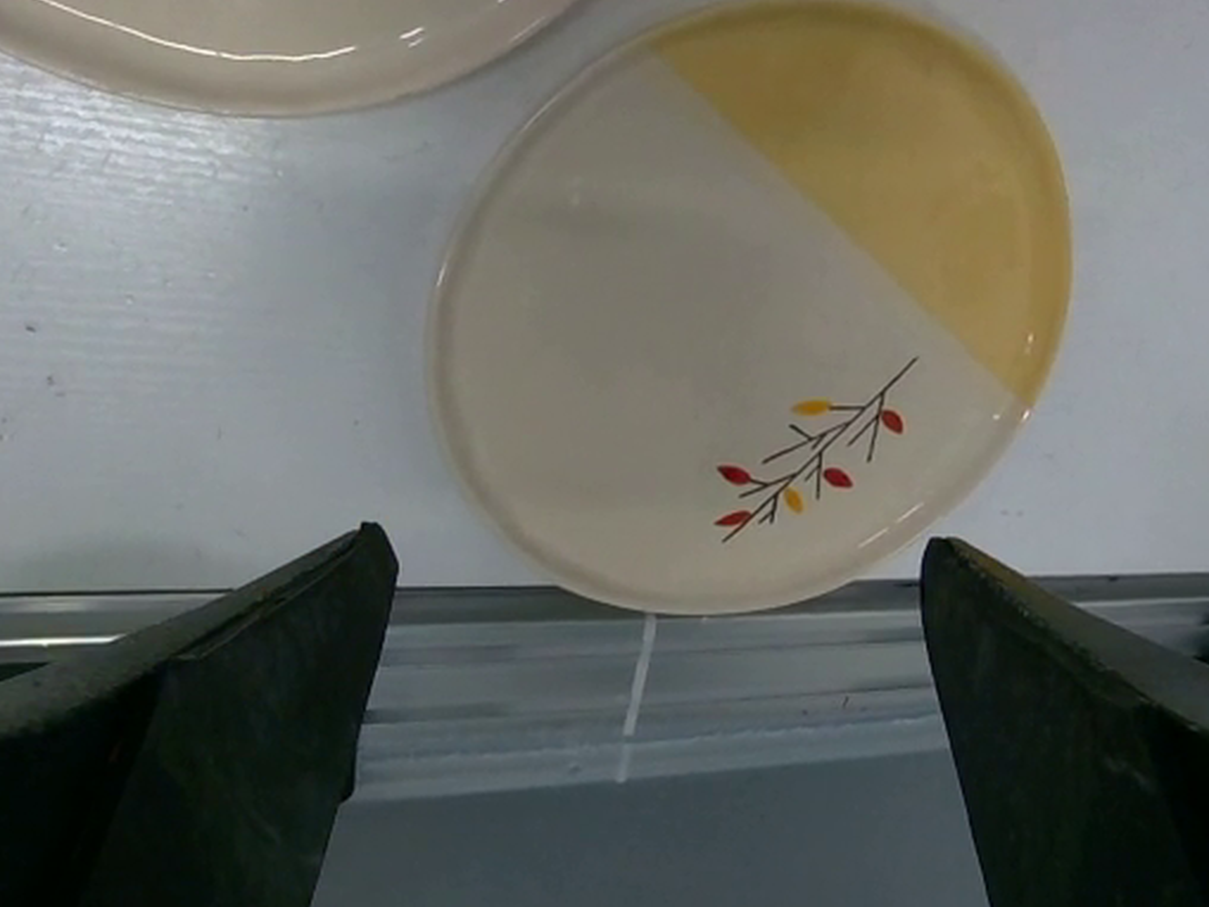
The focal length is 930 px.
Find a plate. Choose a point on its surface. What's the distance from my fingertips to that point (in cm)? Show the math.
Where the fingertips would meet: at (653, 551), depth ≈ 14.9 cm
Plate: at (754, 290), depth ≈ 28.6 cm
Forward = object depth - fingertip depth = 28.6 - 14.9 = 13.7 cm
Right of the fingertips ≈ 2.5 cm
Down from the fingertips ≈ -6.4 cm
Total distance = √(forward² + right² + down²) = √(13.7² + 2.5² + (-6.4)²) = 15.3 cm
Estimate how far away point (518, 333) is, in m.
0.273
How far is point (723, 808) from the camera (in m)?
0.427
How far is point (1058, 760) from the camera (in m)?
0.094
